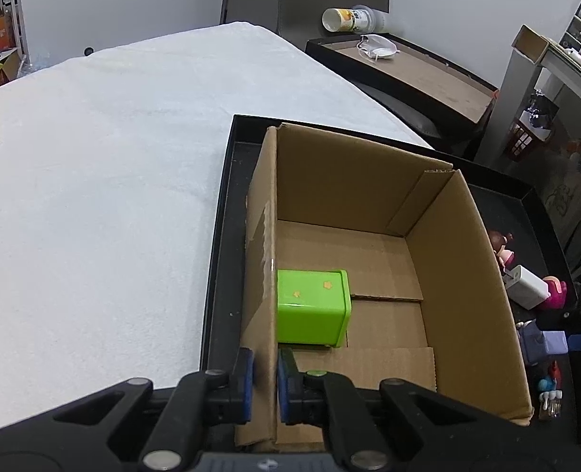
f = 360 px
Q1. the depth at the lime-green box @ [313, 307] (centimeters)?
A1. 21.0 cm

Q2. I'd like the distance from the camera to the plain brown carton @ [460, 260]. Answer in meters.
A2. 0.238 m

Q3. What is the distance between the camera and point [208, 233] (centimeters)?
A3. 29.4 cm

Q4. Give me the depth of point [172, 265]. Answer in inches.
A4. 10.5 in

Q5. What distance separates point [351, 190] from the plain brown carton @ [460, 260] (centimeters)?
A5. 10.1 cm

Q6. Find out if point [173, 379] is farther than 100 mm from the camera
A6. Yep

